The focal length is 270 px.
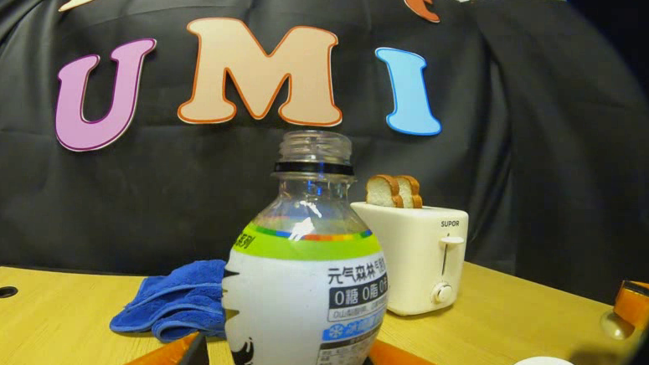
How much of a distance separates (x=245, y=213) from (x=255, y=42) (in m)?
0.488

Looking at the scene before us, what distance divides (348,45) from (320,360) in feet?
2.582

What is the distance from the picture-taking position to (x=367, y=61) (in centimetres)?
68.6

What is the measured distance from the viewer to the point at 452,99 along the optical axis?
0.757 meters

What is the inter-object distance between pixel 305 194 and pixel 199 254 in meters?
0.555

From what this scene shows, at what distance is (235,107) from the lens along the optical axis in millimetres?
565

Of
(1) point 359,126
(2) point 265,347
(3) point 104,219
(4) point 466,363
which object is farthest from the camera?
(1) point 359,126

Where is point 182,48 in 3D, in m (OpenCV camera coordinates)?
(-0.321, -0.393, 0.521)

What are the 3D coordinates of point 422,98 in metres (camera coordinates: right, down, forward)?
(0.296, -0.289, 0.731)

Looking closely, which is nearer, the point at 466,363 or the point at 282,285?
the point at 282,285

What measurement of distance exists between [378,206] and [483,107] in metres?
0.690

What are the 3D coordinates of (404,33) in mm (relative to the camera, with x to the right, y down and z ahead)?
(283, -567, 736)

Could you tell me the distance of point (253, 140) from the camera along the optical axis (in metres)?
0.584

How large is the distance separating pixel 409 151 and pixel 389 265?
0.431m

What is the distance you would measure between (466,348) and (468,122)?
2.449 feet

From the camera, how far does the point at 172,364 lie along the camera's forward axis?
0.258ft

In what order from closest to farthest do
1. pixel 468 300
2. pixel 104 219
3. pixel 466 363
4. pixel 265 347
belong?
pixel 265 347, pixel 466 363, pixel 468 300, pixel 104 219

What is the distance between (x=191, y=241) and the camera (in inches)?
21.23

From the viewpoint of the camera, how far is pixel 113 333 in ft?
0.637

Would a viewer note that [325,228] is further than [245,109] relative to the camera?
No

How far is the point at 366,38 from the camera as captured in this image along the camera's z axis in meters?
0.689

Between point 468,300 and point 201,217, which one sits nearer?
point 468,300

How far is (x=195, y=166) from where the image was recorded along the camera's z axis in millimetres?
541
